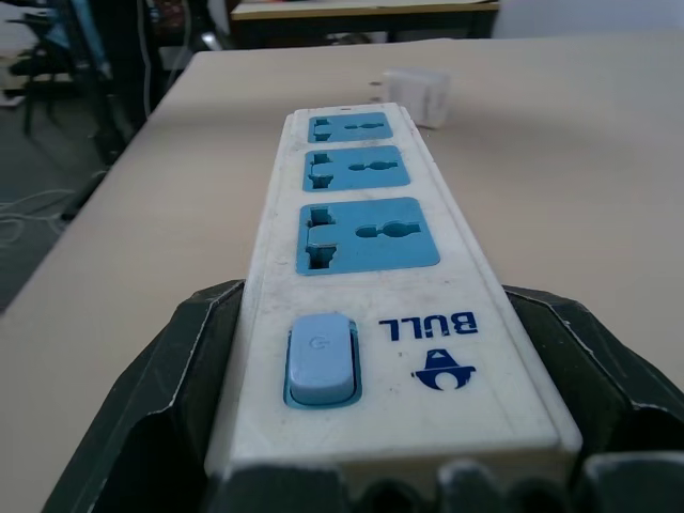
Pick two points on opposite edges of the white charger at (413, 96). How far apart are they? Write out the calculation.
True size ≈ 5.0 cm
Edges: (383, 91), (447, 102)
Size in pixels = √((447 - 383)² + (102 - 91)²) = 65 px
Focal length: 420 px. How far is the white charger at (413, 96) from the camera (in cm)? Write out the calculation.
Distance = focal length × true size / size in pixels = 420 × 5.0 / 65 = 32.3 cm
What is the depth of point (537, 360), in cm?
6.8
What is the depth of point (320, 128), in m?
0.166
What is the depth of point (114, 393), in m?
0.061
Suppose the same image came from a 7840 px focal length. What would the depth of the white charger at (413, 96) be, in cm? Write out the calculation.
Distance = focal length × true size / size in pixels = 7840 × 5.0 / 65 = 603.1 cm
